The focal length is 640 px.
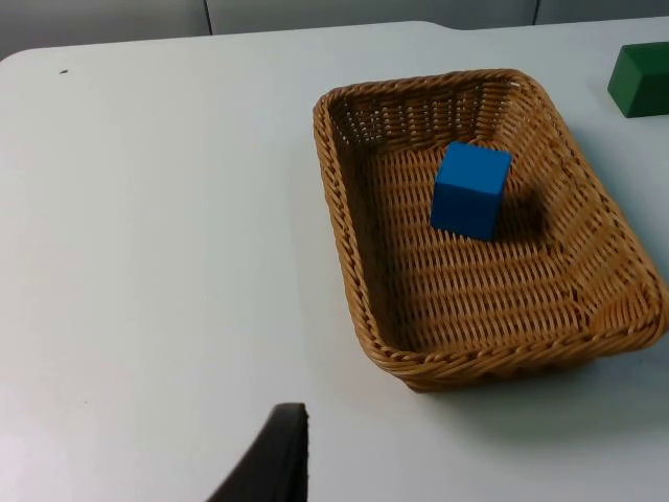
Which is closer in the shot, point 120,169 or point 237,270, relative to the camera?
point 237,270

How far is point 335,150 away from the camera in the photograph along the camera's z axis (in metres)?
0.504

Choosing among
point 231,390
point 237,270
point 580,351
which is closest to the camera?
point 580,351

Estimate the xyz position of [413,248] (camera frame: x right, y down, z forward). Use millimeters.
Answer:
(60, -12, 507)

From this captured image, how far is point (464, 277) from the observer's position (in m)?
0.486

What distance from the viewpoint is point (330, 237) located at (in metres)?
0.533

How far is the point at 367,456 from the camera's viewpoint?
40.8 centimetres

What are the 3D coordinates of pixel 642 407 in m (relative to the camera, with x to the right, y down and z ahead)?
(0.200, 0.095, 0.426)

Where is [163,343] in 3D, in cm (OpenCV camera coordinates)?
(-12.7, 5.8, 46.8)

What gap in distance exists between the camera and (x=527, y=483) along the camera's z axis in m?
0.395

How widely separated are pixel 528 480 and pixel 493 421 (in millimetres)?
41

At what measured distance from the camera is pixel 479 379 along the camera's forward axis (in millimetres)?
423

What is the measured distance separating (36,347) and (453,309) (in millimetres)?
303

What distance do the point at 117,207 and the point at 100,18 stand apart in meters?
0.338

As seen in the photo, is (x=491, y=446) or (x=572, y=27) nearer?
(x=491, y=446)

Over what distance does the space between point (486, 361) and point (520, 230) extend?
0.579ft

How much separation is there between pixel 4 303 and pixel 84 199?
0.388 feet

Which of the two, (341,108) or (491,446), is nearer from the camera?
(491,446)

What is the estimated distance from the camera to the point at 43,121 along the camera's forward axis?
0.643 metres

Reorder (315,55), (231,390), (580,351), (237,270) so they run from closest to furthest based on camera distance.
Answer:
(580,351)
(231,390)
(237,270)
(315,55)

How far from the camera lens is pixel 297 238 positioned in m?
0.532

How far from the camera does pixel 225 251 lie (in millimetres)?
525

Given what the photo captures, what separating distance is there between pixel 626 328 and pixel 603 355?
0.021m
